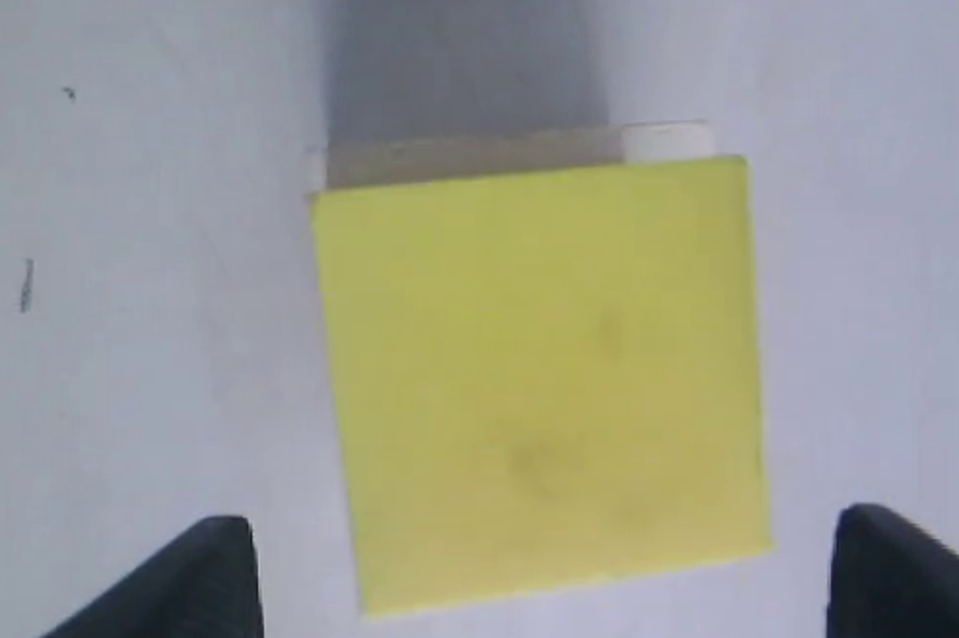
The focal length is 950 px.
**vertical gripper-frame offset to the yellow cube @ (544, 332)?
Options: up: 2.5 cm | down: 2.5 cm**
up: 2.5 cm

**Going 4 cm along the direction the fingers point: short of the yellow cube @ (544, 332) still?
Options: Yes | No**
No

